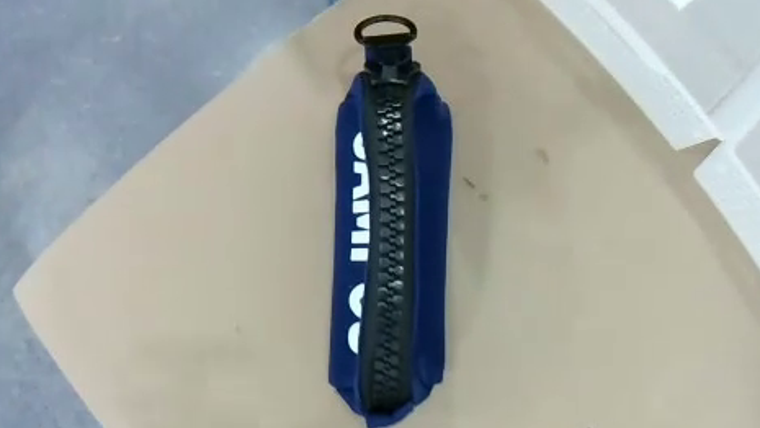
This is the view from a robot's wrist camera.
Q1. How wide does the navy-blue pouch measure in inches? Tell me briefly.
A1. The navy-blue pouch is approximately 3.0 inches in width.

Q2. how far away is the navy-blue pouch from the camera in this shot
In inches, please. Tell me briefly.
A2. The camera sees the navy-blue pouch at a depth of 12.5 inches.

